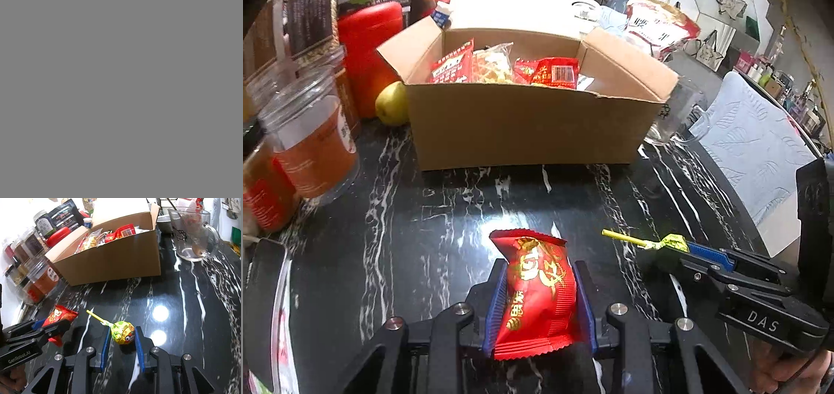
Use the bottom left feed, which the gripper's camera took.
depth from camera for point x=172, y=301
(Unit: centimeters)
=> 14.6
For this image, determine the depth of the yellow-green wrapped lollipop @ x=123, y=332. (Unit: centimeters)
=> 10.2
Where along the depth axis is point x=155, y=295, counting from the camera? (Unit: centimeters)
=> 16.3
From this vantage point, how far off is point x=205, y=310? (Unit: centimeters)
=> 11.6
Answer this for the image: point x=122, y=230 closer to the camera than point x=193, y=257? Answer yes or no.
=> no
